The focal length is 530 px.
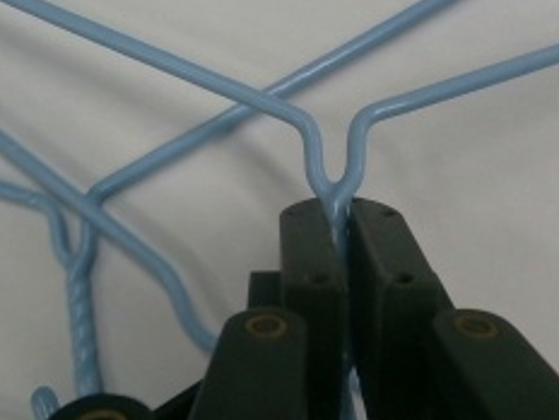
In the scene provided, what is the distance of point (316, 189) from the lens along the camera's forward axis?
0.462 ft

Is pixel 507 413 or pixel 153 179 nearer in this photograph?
pixel 507 413

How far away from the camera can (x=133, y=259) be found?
14.2 centimetres

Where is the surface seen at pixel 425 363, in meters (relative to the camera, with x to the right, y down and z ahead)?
(0.021, 0.022, 0.074)

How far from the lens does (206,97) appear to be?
0.487 ft

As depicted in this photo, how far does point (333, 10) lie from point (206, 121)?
0.049 m

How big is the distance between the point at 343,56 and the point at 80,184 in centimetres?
8.1

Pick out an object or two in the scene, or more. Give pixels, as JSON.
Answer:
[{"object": "blue wire hanger", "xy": [314, 148]}]

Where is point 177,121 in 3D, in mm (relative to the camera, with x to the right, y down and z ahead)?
(-29, -25, 148)

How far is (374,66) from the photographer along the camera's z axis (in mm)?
148

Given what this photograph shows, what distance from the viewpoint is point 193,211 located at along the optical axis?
143mm

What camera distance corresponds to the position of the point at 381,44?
5.87 inches

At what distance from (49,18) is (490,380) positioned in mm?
151

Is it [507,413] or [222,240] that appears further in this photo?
[222,240]

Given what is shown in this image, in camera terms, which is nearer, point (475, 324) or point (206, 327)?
point (475, 324)

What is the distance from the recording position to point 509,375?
0.060 meters

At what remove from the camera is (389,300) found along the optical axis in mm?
74

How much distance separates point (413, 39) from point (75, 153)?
0.100m
